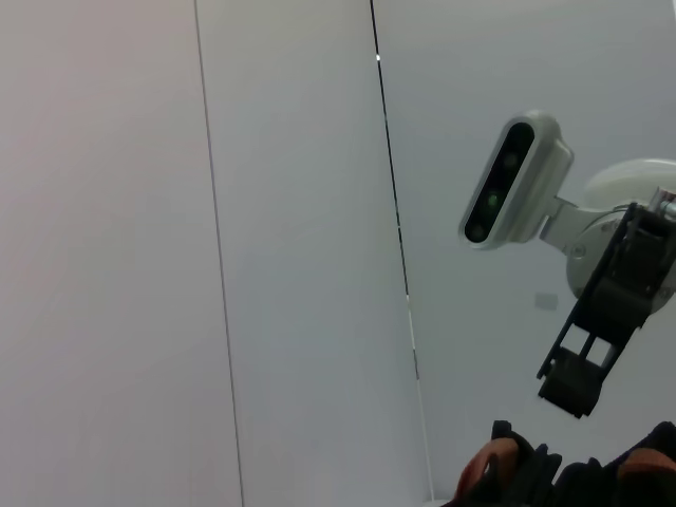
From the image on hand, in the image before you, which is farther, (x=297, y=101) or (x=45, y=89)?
(x=297, y=101)

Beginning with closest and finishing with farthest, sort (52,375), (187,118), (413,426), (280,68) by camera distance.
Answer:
(52,375), (187,118), (280,68), (413,426)

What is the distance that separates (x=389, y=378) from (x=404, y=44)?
19.99 inches

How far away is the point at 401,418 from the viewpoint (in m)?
0.935

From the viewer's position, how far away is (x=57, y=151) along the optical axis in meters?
0.502

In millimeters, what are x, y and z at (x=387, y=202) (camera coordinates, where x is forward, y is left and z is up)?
(995, -87, 84)

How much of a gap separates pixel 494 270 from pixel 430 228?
118 mm

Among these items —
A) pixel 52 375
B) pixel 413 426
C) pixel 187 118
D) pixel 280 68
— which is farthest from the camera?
pixel 413 426

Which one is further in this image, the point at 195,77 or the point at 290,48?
the point at 290,48

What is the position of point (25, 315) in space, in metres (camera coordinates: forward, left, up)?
(0.460, 0.216, -0.042)

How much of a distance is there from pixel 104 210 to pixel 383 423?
51.4cm

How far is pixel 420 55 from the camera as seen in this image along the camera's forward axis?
0.980 meters

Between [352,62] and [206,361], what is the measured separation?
0.543 m

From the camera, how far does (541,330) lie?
888mm

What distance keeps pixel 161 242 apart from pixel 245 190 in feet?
0.472

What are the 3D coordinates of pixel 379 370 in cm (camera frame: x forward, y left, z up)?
(89.6, -6.8, -15.9)

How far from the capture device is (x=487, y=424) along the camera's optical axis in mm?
934

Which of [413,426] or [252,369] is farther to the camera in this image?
[413,426]

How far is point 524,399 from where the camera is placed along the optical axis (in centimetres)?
90.3

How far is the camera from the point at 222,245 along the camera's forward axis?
2.142ft

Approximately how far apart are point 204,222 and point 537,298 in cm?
49.0

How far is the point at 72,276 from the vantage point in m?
0.497

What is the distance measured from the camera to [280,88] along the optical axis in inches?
30.88
